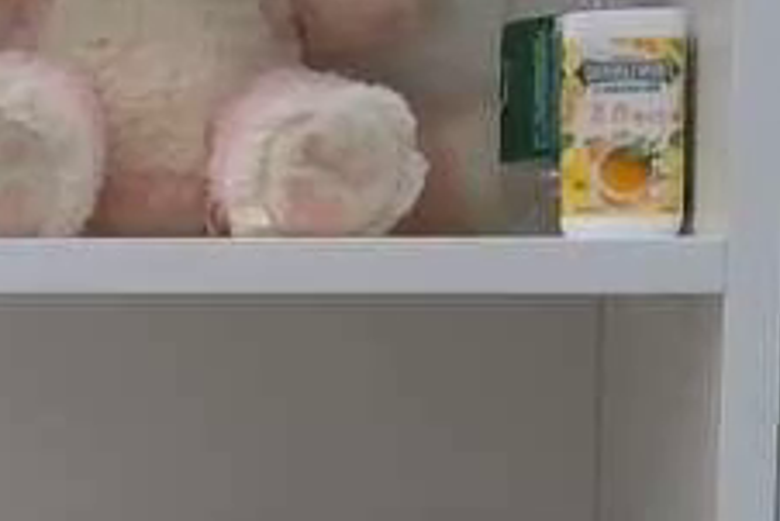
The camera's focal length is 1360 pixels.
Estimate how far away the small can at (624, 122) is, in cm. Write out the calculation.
Actual span ≈ 4.3 cm
Edges: (560, 122), (688, 122)
Span in pixels = 688 − 560 = 128 px
Distance = focal length × actual span / span in pixels = 1360 × 4.3 / 128 = 45.7 cm
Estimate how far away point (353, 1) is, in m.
0.56
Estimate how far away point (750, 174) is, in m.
0.43
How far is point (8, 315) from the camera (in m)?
0.70
